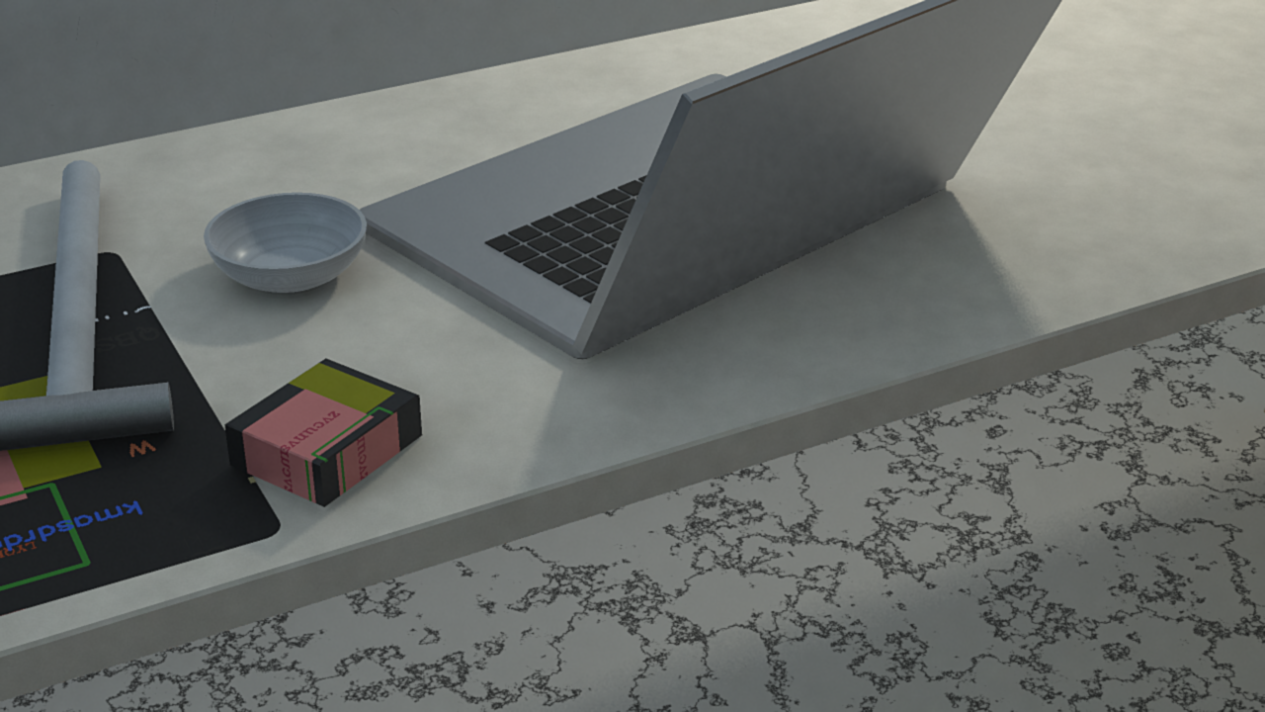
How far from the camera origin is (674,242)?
1.08 metres

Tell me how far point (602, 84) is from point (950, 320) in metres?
0.41

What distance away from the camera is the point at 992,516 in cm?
203.1

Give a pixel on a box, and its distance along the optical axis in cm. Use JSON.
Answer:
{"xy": [324, 431], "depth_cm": 100.7}

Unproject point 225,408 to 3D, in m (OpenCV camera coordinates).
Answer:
(-0.229, 0.030, 1.076)

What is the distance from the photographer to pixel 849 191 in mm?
1195

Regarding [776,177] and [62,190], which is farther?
[62,190]

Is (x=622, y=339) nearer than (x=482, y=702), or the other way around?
(x=622, y=339)

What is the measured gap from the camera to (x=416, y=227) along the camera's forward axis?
4.047 feet

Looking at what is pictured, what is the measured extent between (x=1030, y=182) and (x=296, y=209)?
19.62 inches

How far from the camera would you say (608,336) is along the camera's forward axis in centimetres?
111.8

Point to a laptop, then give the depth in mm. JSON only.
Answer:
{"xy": [716, 175], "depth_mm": 1044}

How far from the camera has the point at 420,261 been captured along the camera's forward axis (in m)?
1.21

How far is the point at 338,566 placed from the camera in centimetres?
97.1

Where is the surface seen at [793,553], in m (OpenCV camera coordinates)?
(0.166, 0.204, 1.977)

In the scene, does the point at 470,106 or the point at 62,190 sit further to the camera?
the point at 470,106

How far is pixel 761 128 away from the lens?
3.395ft

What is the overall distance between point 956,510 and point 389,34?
803 millimetres

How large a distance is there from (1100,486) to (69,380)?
1.32 m
